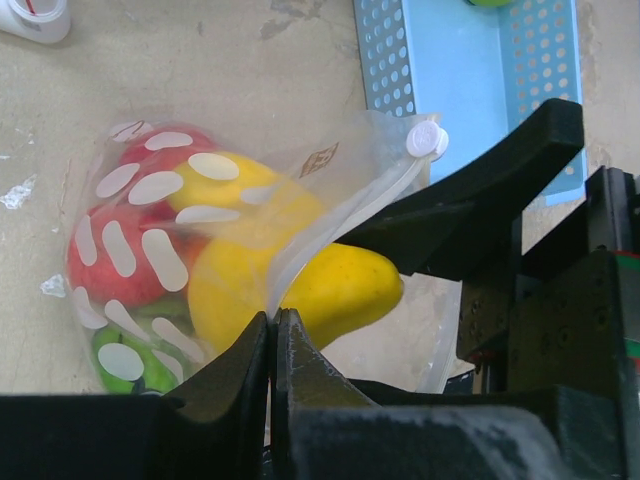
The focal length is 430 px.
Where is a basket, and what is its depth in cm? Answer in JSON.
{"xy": [470, 62], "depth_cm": 47.1}
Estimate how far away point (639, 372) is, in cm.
9.5
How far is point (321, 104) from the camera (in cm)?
40.2
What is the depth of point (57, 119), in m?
0.314
